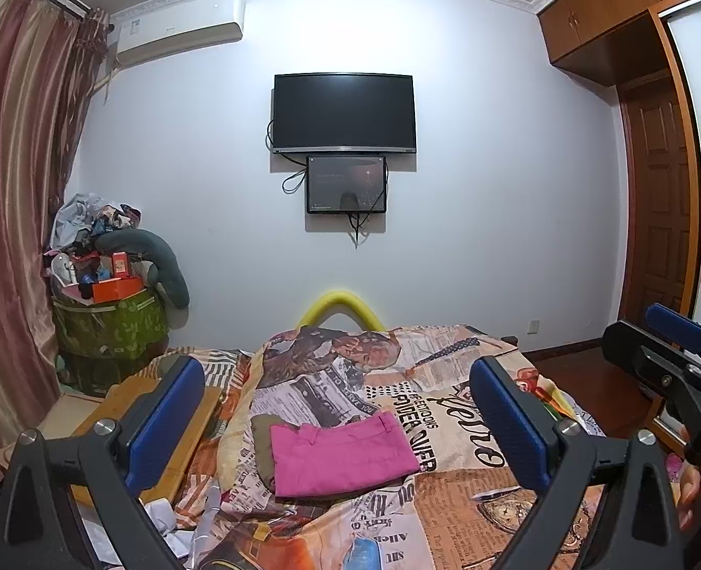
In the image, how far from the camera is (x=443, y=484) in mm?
461

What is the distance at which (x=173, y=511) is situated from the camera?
438 millimetres

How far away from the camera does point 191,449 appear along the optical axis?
0.583m

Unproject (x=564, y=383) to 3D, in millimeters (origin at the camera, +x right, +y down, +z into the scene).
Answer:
(1349, 633, 1627)

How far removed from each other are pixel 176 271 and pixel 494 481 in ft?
5.372

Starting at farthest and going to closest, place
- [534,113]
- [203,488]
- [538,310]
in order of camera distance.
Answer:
1. [538,310]
2. [534,113]
3. [203,488]

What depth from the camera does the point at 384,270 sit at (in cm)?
170.4

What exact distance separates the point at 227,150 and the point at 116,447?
1.727 metres

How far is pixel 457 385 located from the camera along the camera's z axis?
0.790 m

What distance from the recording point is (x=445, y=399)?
70.9 centimetres

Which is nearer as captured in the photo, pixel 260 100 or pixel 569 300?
pixel 260 100

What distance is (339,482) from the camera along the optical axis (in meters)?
0.467

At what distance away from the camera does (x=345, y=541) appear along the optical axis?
36.1 centimetres

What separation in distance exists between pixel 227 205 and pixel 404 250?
38.25 inches

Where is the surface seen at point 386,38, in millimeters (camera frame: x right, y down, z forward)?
(218, -1375, 1406)

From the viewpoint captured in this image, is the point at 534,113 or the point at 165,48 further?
the point at 534,113

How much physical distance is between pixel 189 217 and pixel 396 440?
1.544 metres

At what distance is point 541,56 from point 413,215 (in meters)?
1.534

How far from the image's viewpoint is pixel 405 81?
4.643 feet

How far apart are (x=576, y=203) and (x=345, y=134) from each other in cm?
158.9

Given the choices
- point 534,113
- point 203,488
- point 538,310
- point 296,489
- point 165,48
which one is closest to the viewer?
point 296,489

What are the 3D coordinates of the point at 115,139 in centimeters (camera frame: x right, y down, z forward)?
(-142.7, -86.7, 141.1)

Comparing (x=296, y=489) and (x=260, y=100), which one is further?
(x=260, y=100)
